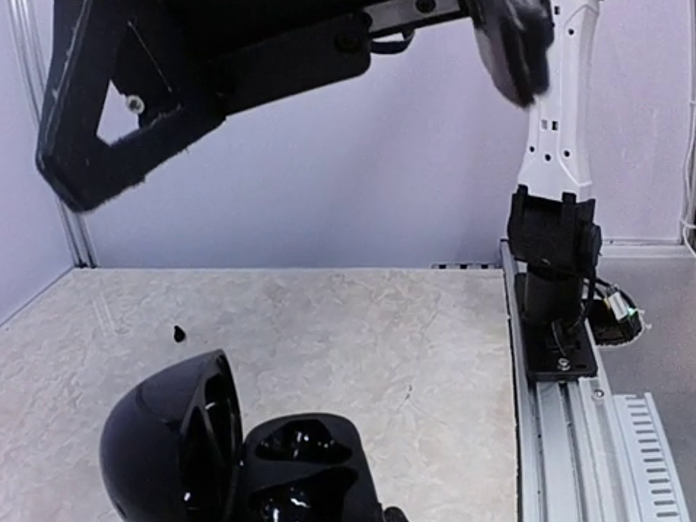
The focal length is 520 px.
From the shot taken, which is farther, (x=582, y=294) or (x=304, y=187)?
(x=304, y=187)

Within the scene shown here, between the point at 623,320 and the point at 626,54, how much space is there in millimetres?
348

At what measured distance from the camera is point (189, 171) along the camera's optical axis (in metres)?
0.782

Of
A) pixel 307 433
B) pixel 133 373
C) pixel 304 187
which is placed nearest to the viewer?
pixel 307 433

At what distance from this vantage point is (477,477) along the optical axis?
36.1cm

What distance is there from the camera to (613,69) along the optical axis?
59.3cm

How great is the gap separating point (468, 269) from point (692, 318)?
0.966 feet

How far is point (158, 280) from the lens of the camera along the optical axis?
2.430 ft

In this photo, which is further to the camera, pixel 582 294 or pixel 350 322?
pixel 350 322

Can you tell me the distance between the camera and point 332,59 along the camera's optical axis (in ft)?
0.455

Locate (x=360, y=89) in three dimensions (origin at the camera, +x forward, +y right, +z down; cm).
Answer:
(67.8, 1.9, -23.2)

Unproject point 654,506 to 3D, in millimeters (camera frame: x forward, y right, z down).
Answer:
(300, 226, 174)

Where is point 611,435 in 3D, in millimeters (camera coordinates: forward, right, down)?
(371, 219, 140)

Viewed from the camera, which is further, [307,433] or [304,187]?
[304,187]

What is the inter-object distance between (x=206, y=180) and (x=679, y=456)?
2.364 feet

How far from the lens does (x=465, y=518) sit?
12.92 inches

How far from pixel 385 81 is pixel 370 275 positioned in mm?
262

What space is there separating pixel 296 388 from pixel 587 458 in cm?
27.3

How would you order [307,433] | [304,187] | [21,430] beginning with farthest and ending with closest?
[304,187], [21,430], [307,433]

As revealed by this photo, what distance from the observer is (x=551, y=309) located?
494mm

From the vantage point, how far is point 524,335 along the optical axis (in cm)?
50.5

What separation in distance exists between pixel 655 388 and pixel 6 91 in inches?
38.56

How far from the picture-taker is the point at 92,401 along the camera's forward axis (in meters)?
0.483
